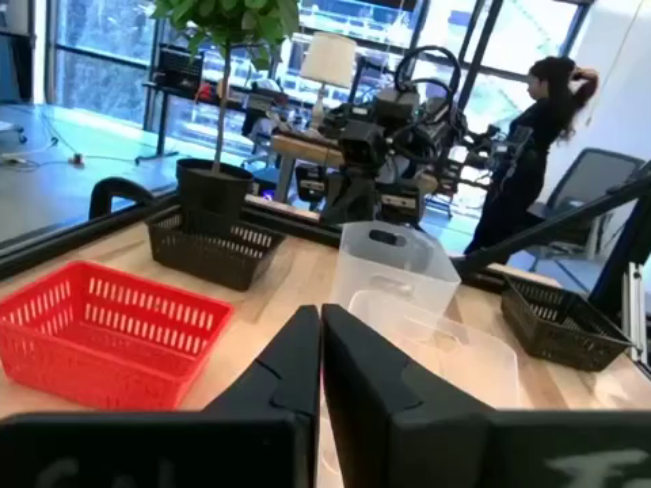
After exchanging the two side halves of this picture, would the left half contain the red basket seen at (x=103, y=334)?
No
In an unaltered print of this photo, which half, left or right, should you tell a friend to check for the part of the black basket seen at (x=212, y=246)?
Left
